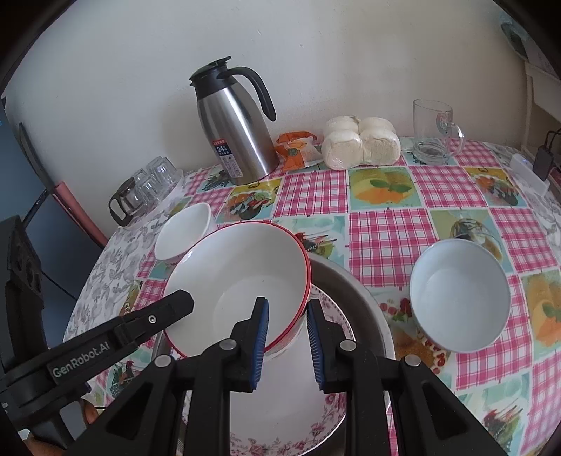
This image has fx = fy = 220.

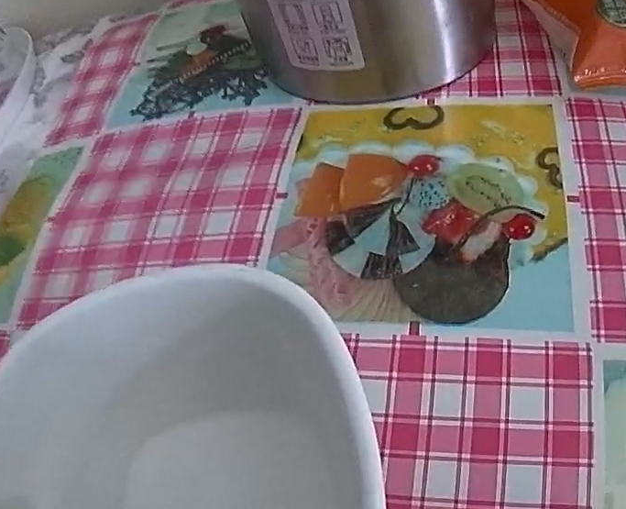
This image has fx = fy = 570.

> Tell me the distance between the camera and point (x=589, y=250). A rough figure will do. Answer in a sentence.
Its depth is about 0.19m.
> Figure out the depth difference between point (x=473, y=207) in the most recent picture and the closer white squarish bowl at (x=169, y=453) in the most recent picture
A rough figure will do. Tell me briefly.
0.05m, approximately.
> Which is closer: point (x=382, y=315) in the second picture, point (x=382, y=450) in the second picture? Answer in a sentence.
It's point (x=382, y=450) in the second picture.
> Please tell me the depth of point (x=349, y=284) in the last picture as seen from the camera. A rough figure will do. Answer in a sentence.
It's roughly 0.21m from the lens.
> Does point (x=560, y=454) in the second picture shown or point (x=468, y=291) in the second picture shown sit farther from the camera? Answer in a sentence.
I'd go with point (x=468, y=291) in the second picture shown.
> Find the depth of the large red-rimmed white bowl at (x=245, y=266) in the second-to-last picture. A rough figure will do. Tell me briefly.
Approximately 0.18m.
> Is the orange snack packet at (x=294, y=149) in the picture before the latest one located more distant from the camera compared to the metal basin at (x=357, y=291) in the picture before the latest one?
yep
